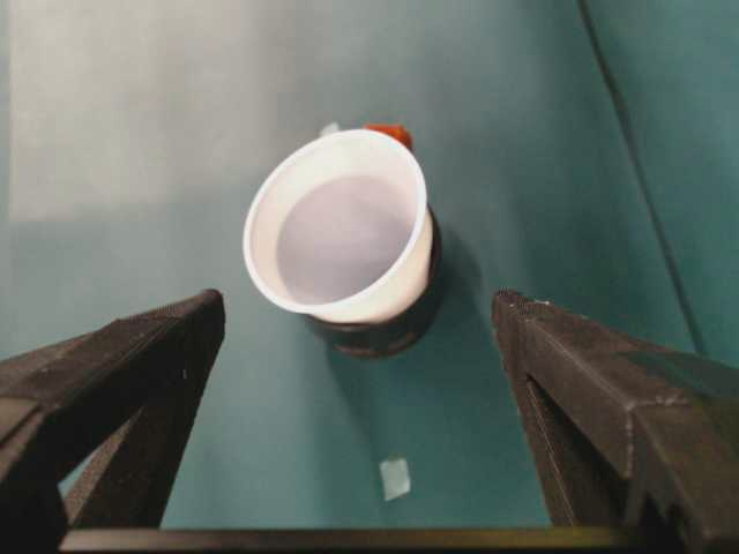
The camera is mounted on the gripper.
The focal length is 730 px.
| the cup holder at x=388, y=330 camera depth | 32.5 cm. |
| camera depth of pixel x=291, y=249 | 31.8 cm. |
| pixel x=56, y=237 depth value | 40.0 cm. |
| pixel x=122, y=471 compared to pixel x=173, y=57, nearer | Pixel x=122, y=471. |
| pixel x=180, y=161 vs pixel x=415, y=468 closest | Pixel x=415, y=468. |
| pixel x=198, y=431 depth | 35.5 cm. |
